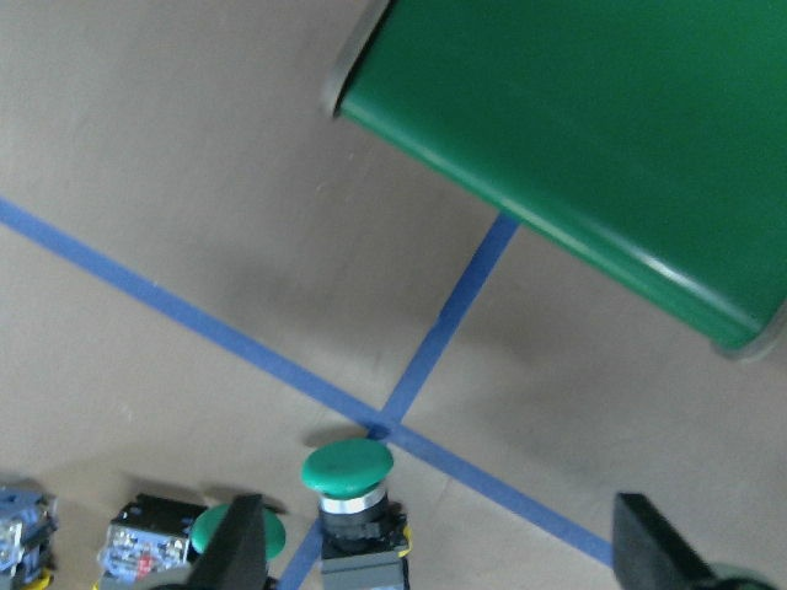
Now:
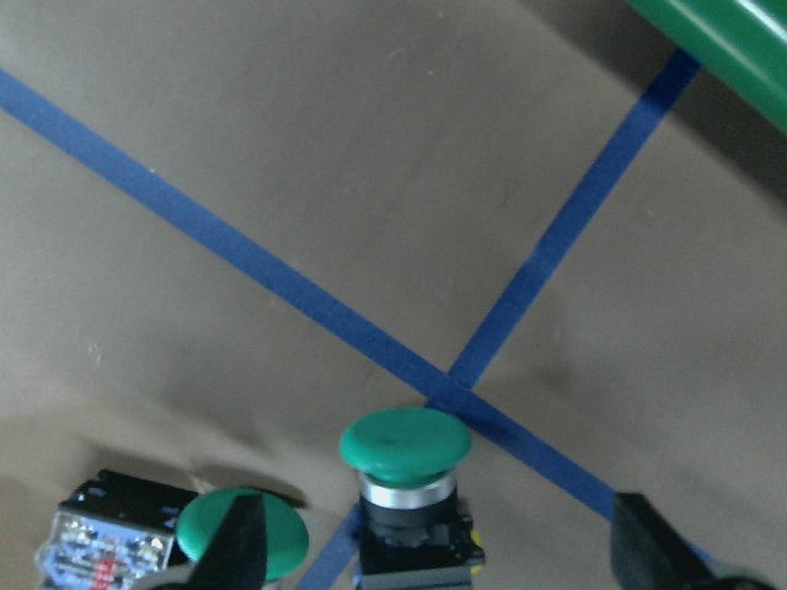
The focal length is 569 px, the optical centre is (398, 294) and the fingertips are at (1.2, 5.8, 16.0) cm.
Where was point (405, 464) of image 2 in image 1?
[344, 482]
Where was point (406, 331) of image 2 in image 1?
[348, 383]
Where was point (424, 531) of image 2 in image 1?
[361, 528]
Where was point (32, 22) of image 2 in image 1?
[64, 191]
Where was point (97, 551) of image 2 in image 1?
[138, 551]
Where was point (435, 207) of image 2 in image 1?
[361, 293]
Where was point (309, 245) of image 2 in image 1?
[271, 326]
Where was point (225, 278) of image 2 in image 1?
[214, 354]
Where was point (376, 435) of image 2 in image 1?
[324, 463]
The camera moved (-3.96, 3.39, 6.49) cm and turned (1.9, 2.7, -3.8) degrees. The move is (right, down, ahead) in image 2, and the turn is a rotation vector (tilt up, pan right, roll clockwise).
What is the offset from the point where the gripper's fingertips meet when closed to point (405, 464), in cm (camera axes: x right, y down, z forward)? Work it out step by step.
Same point in image 1: (344, 482)
Lens distortion: small
Without the rotation = (344, 482) rotated by (-1.9, -2.7, 3.8) degrees = (303, 499)
Disparity in x = 303 - 405 = -102 px
Pixels from centre = 303 - 398 = -95 px
Depth = (focal length × move right - pixels from centre × move ahead) / disparity = (569 × (-3.96) - (-95) × 6.49) / (-102) = (-2253.24 - (-616.55)) / (-102) = -1636.69 / (-102) = 16.0 cm
Right of the camera = (x - centre x) × depth / focal length = (405 - 398) × 16.0 / 569 = 0.2 cm
Down from the camera = (y - centre y) × depth / focal length = (464 - 294) × 16.0 / 569 = 4.8 cm
Offset = (right, down, depth) - fingertips = (0.2, 4.8, 16.0) - (1.2, 5.8, 16.0) = (-1.0, -1.0, 0.0) cm
Between the fingers? maybe
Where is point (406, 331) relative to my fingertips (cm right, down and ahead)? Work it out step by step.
Same point in image 1: (348, 383)
Lens distortion: small
Without the rotation = (348, 383) rotated by (-1.9, -2.7, 3.8) degrees = (314, 399)
Disparity in x = 314 - 406 = -92 px
Pixels from centre = 314 - 398 = -84 px
Depth = (focal length × move right - pixels from centre × move ahead) / disparity = (569 × (-3.96) - (-84) × 6.49) / (-92) = (-2253.24 - (-545.16)) / (-92) = -1708.08 / (-92) = 18.6 cm
Right of the camera = (x - centre x) × depth / focal length = (406 - 398) × 18.6 / 569 = 0.3 cm
Down from the camera = (y - centre y) × depth / focal length = (331 - 294) × 18.6 / 569 = 1.2 cm
Offset = (right, down, depth) - fingertips = (0.3, 1.2, 18.6) - (1.2, 5.8, 16.0) = (-0.9, -4.6, 2.6) cm
Between the fingers? no
